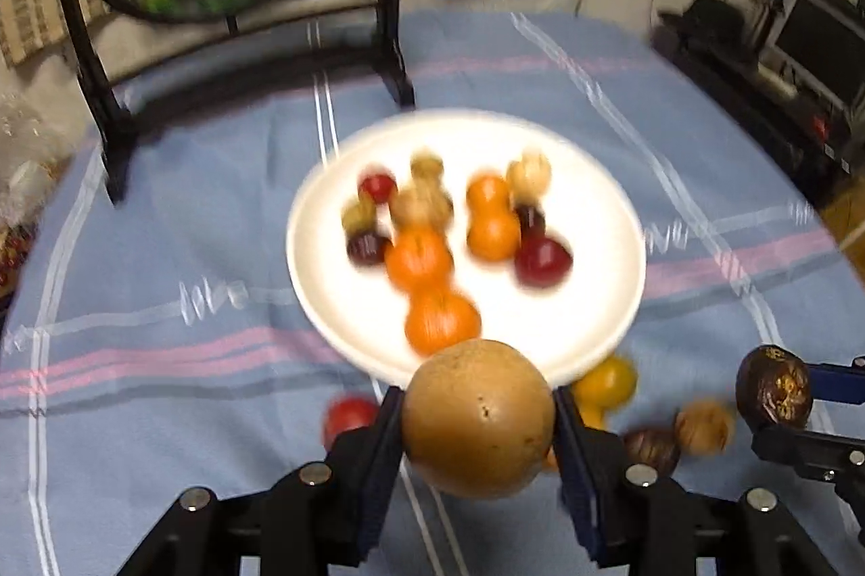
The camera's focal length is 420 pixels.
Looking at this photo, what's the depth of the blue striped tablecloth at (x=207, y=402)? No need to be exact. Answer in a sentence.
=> The depth of the blue striped tablecloth is 0.22m.
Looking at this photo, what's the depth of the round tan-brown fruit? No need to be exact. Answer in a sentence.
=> The depth of the round tan-brown fruit is 0.10m.
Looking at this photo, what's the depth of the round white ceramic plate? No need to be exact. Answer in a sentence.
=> The depth of the round white ceramic plate is 0.31m.
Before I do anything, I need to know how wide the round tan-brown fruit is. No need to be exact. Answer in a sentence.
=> Edge to edge, the round tan-brown fruit spans 0.04m.
